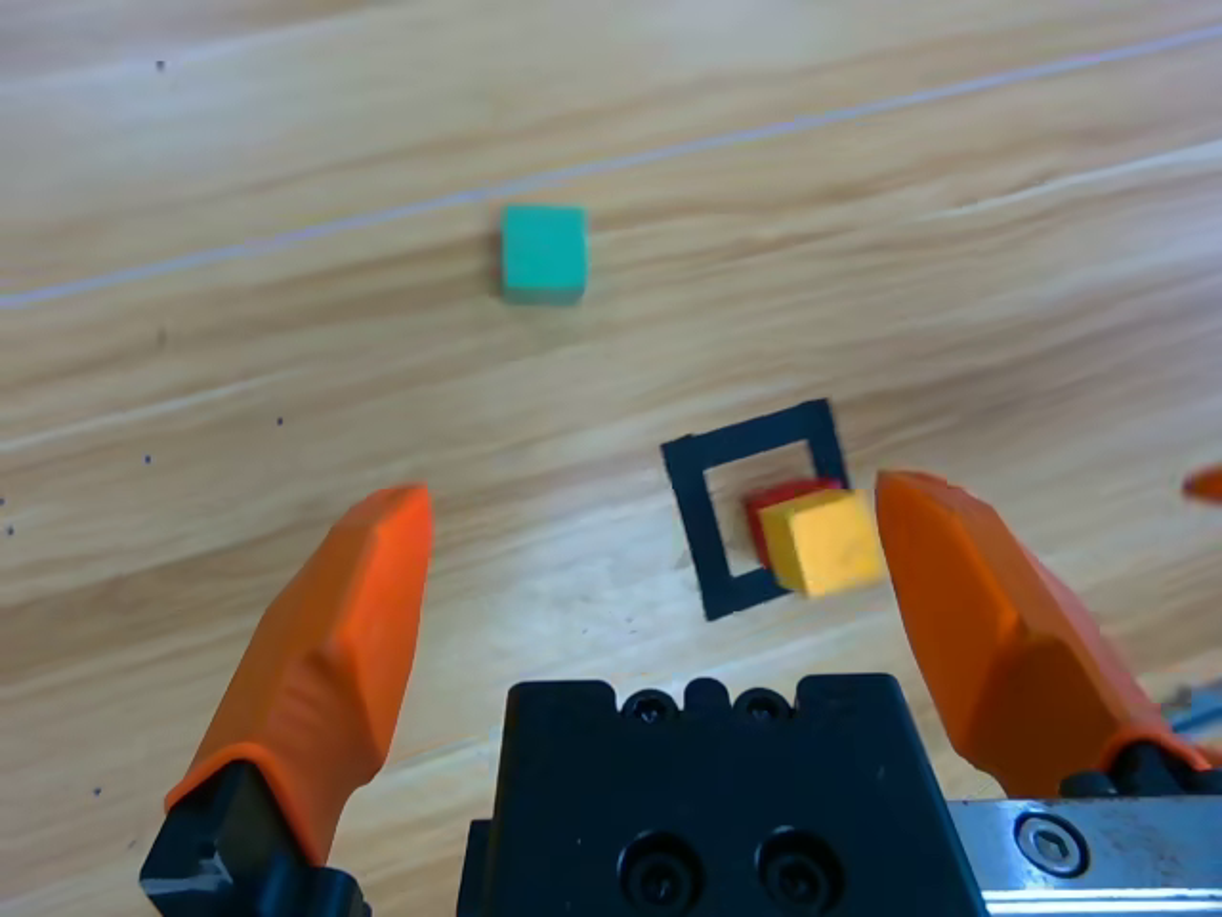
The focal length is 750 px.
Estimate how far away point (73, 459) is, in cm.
36.9
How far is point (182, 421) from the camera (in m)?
0.38
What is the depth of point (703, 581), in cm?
42.0
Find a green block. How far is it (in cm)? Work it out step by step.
Position in the image: (545, 251)
Edges: (501, 255), (587, 255)
Apparent size = 587 - 501 = 86 px
True size: about 4.1 cm
Distance from the camera = focal length * true size / apparent size = 750 * 4.1 / 86 = 35.8 cm
